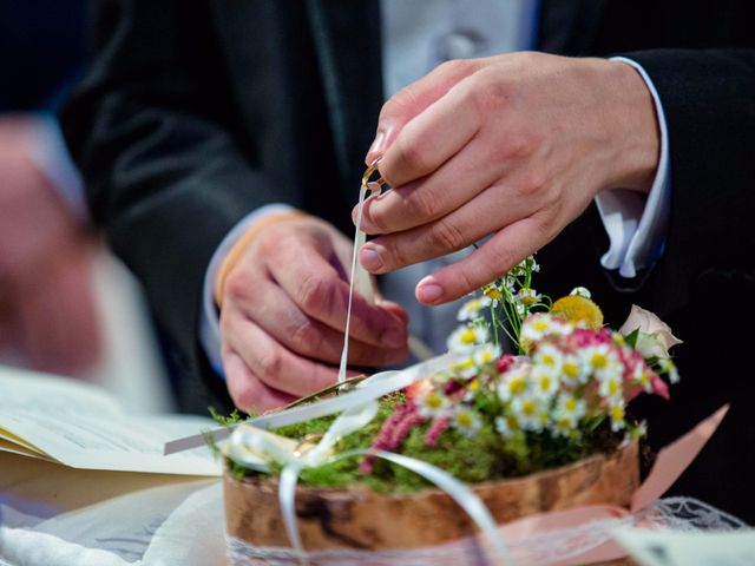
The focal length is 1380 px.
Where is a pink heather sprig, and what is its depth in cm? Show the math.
Pixel: (393, 432)
Opposite edges: (360, 471), (415, 406)
Span in pixels = √((415 − 360)² + (471 − 406)²) = 85 px
Actual span ≈ 3.2 cm
Depth = focal length × actual span ÷ span in pixels = 1380 × 3.2 ÷ 85 = 52.0 cm
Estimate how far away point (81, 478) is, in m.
0.707
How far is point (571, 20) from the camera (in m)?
0.767
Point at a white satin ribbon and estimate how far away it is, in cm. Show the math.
Pixel: (353, 277)
Opposite edges: (341, 381), (365, 183)
Span in pixels = √((365 − 341)² + (381 − 183)²) = 199 px
Actual span ≈ 9.2 cm
Depth = focal length × actual span ÷ span in pixels = 1380 × 9.2 ÷ 199 = 63.8 cm
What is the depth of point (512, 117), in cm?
61.0
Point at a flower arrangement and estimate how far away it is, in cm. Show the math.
Pixel: (506, 394)
Opposite edges: (237, 472), (669, 330)
Span in pixels = √((669 − 237)² + (472 − 330)²) = 455 px
Actual span ≈ 16.9 cm
Depth = focal length × actual span ÷ span in pixels = 1380 × 16.9 ÷ 455 = 51.3 cm
